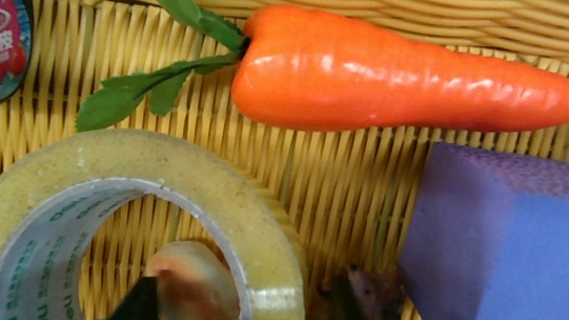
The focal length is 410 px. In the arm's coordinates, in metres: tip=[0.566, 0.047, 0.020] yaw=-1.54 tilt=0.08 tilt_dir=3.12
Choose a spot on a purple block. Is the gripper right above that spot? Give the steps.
Purple block: pixel (522, 285)
Spot straight below the gripper: (246, 297)
Error right in the picture ≈ 0.085 m
Error up in the picture ≈ 0.027 m
Picture right, in the arm's axes = (cos(yaw), sin(yaw)) = (cos(-1.54), sin(-1.54)) = (0.031, -1.000)
Picture up, in the arm's axes = (-sin(yaw), cos(yaw)) = (1.000, 0.031)
Move = error right · picture right + error up · picture up = 0.085 · (0.031, -1.000) + 0.027 · (1.000, 0.031) = (0.030, -0.084) m
Target = tip + move = (0.566, 0.047) + (0.030, -0.084) = (0.596, -0.037) m
Length of the move = √(0.030² + (-0.084)²) = 0.089 m
Lined up (within 0.02 m)? 0.089 ≥ 0.02, so no
